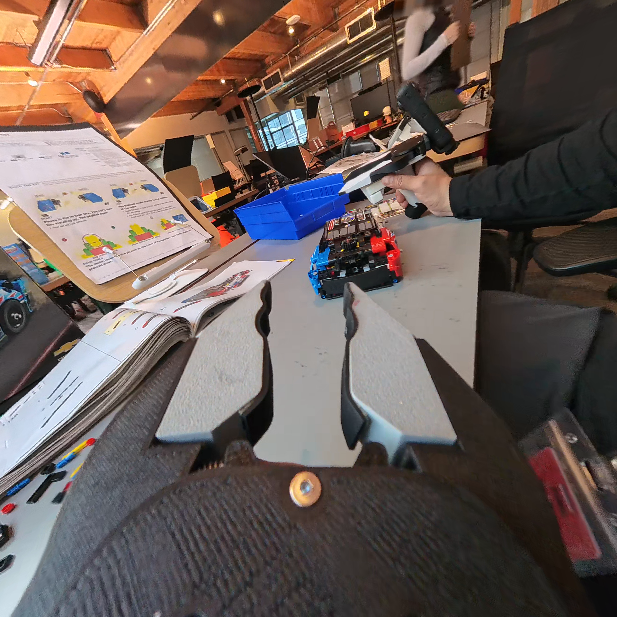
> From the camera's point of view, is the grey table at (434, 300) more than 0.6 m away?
No
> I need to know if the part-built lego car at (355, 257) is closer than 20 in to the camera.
Yes
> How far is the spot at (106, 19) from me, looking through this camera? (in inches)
145.0 in.
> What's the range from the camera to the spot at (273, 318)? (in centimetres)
Roughly 36.0 cm.
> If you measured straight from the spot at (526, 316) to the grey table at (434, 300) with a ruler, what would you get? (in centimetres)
8.2 cm
